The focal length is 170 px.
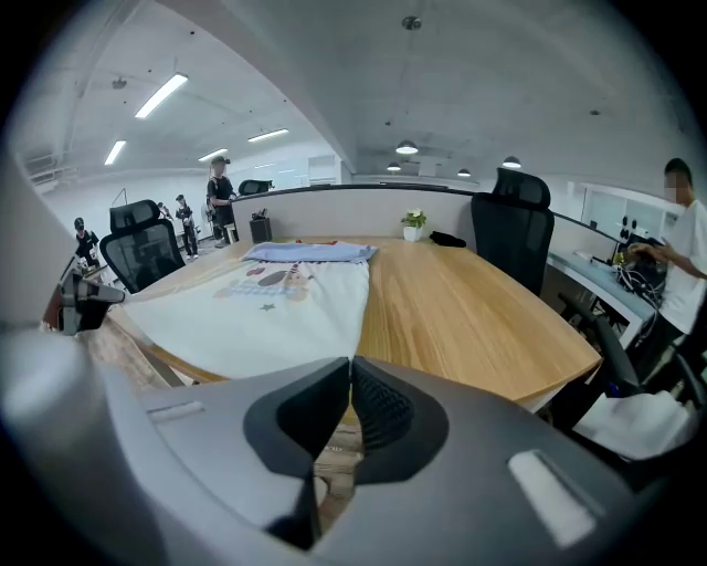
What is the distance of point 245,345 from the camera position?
0.213 m

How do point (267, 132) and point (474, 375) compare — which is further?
point (267, 132)

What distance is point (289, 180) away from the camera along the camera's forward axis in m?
4.800

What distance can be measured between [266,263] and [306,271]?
6.69 inches

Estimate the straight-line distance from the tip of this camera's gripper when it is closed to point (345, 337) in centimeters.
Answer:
13.2

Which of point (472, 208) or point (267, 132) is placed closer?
point (472, 208)

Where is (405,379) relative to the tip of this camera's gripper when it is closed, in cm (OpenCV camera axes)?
(3.4, -0.1, -3.2)

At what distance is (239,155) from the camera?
13.862 ft

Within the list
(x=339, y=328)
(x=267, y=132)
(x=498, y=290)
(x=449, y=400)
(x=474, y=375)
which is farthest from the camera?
(x=267, y=132)

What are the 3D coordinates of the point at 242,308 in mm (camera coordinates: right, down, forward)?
(-217, 64, 293)

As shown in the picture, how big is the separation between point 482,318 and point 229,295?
1.727 ft

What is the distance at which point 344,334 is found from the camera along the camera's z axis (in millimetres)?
239

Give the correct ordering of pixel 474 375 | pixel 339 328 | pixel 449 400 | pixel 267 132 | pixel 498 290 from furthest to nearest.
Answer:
pixel 267 132, pixel 498 290, pixel 339 328, pixel 474 375, pixel 449 400

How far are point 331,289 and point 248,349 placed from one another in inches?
7.93

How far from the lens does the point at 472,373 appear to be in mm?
164

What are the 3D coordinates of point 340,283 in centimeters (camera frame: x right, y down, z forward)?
(-2.6, 1.6, 38.1)

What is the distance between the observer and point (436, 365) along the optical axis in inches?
7.19

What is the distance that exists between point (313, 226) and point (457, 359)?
2.807 ft

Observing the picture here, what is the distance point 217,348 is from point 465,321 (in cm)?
40.3

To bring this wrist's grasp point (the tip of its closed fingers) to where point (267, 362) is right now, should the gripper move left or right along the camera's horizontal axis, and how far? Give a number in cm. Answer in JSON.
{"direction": "left", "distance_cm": 10.3}

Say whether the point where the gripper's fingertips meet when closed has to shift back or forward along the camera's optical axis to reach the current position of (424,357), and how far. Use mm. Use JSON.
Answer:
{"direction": "forward", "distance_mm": 89}

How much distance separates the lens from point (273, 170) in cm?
462.5

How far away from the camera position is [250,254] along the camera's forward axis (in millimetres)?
574

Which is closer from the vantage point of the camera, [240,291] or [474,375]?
[474,375]

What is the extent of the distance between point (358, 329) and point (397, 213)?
0.712 m

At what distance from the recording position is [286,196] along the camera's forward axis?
80.6 centimetres

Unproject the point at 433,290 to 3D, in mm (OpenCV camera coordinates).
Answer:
(180, 30, 348)
